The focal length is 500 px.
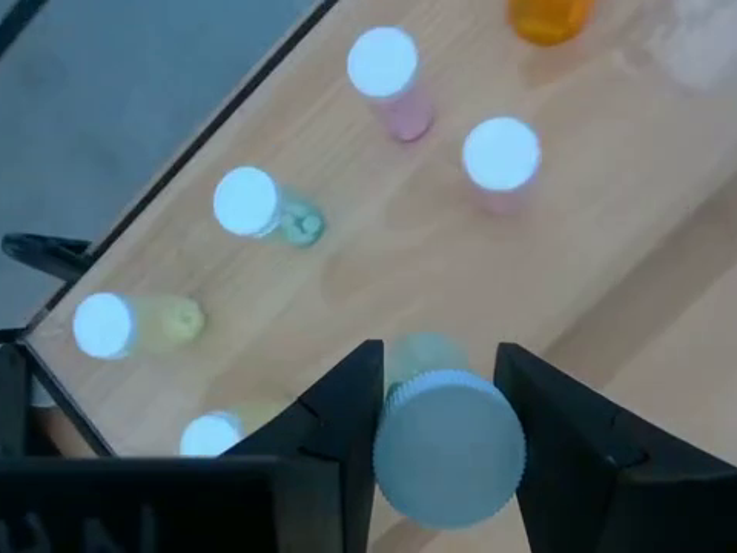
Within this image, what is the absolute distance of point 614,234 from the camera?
0.722 feet

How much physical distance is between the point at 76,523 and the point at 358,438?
1.62 inches

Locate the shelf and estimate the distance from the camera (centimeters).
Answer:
(625, 231), 21.9 centimeters

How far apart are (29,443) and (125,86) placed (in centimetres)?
119.4

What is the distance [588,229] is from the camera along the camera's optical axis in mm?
223

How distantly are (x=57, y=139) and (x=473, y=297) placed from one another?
1.426 metres

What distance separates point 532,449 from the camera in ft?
0.267

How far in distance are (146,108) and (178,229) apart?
1.155 meters

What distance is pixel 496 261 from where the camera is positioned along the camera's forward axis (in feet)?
0.761

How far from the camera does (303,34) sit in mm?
263

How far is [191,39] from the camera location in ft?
4.083

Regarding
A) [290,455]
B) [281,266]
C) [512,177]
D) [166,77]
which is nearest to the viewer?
[290,455]

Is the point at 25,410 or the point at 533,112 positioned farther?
the point at 25,410

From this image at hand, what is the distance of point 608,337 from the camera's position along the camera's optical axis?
259 mm

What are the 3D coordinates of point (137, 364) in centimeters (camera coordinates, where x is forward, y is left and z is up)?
(27.5, 12.4, -4.8)

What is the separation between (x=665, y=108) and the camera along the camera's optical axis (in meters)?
0.217

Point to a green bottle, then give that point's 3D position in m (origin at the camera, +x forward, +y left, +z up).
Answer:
(260,206), at (0.193, 0.041, 0.027)

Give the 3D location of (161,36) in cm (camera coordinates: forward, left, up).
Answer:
(126.4, 51.1, 59.7)

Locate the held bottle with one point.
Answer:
(430,369)

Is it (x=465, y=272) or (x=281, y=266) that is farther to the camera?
(x=281, y=266)
